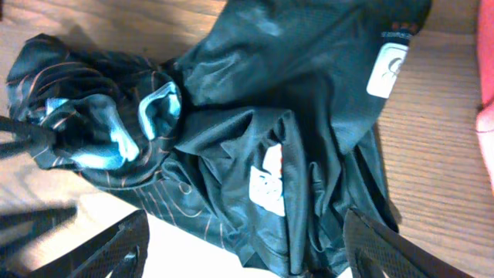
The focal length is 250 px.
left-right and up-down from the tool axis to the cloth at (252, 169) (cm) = right: 1, then down: 4
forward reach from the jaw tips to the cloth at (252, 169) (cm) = 10
